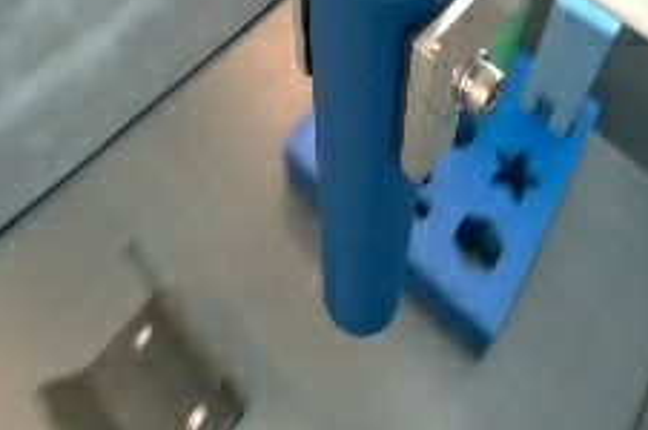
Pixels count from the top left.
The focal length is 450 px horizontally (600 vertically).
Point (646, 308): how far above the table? Its height is 0 millimeters.
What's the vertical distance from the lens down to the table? It's 393 millimeters up.
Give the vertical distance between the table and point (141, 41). Its height is 38 millimeters.
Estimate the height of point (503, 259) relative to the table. It's 49 millimeters up.
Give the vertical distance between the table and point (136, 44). It's 39 millimeters up.
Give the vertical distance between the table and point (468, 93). Its height is 309 millimeters.
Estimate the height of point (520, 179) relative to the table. Its height is 50 millimeters.
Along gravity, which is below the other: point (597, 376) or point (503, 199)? Point (597, 376) is lower.
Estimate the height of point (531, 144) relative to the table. Its height is 50 millimeters.
